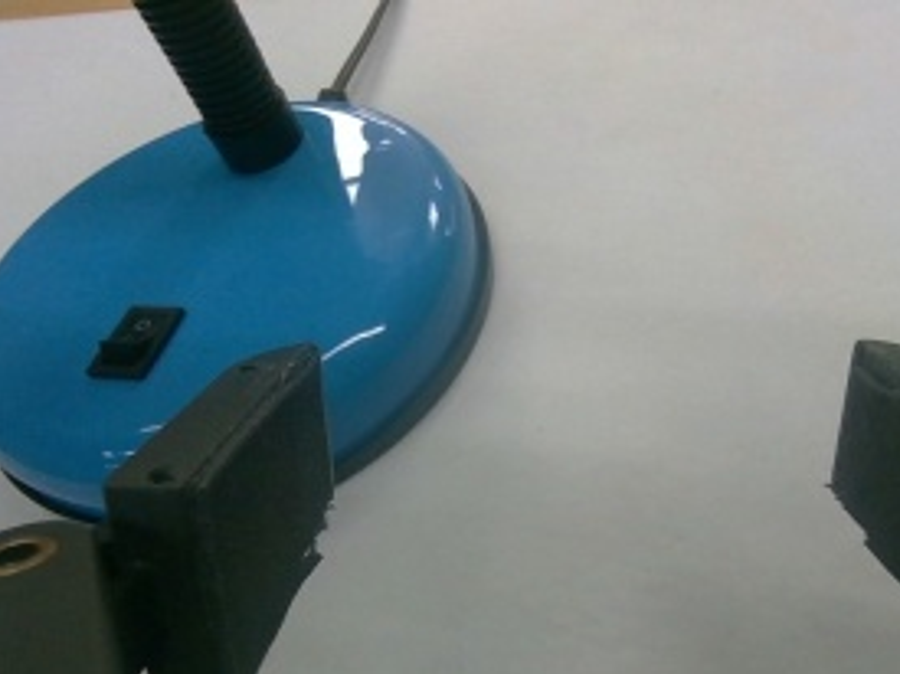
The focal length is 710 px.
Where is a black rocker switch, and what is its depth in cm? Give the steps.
Position in the image: (135, 341)
Opposite edges: (112, 377), (155, 307)
Apparent size = √((155 - 112)² + (377 - 307)²) = 82 px
Actual size ≈ 1.9 cm
Distance from the camera = focal length · actual size / apparent size = 710 · 1.9 / 82 = 16.5 cm
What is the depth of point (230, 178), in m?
0.198
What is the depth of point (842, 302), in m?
0.171
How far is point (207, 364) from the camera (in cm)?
15.8
